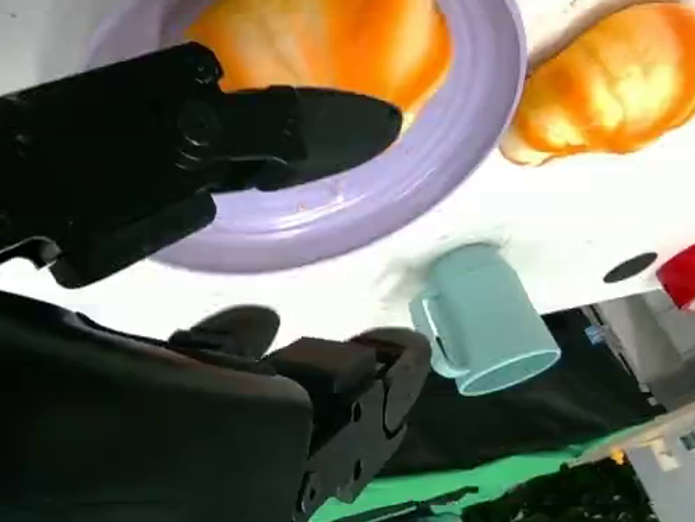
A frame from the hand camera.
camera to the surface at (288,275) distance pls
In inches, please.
14.4in.

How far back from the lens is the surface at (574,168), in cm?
The camera is 35.7cm from the surface at (574,168).

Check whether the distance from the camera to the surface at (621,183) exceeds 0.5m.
no

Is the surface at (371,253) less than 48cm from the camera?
yes

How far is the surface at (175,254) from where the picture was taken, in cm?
It's about 27.2cm away.

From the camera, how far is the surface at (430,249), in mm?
Looks like 397mm.

